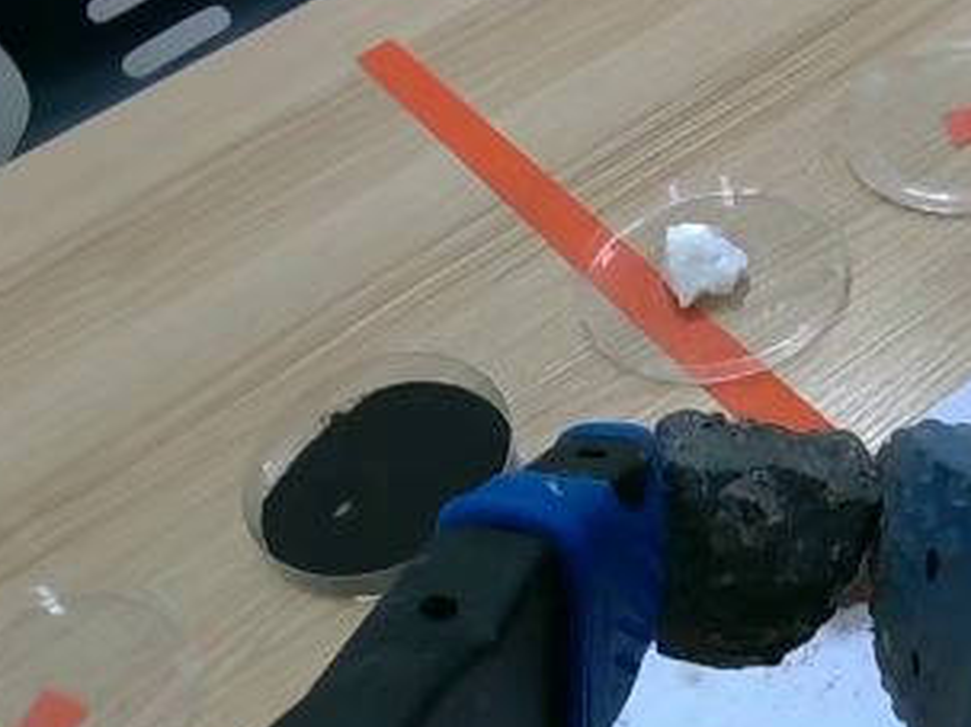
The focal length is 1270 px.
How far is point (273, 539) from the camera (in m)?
0.390
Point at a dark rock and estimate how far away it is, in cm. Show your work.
Pixel: (777, 507)
Endpoints: (769, 427), (769, 664)
Size in the image = 664 − 427 = 237 px
True size ≈ 2.8 cm
Depth = focal length × true size / size in the image = 1270 × 2.8 / 237 = 15.0 cm
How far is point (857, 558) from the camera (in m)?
0.147
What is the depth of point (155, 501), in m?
0.413
